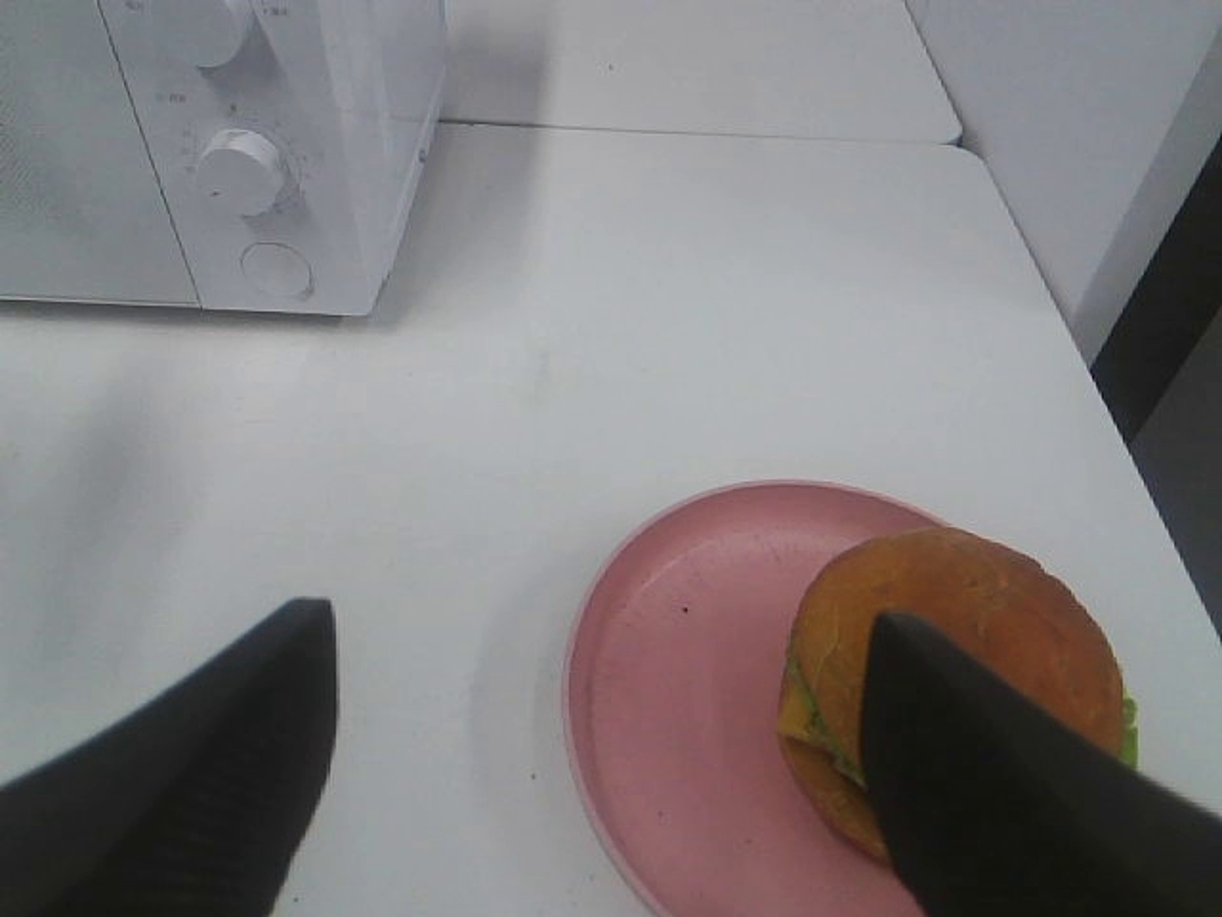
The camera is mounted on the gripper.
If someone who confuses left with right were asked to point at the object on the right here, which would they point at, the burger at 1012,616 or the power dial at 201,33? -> The power dial
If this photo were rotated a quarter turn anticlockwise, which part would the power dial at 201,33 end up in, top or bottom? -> Bottom
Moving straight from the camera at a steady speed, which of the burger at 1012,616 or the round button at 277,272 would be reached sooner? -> The burger
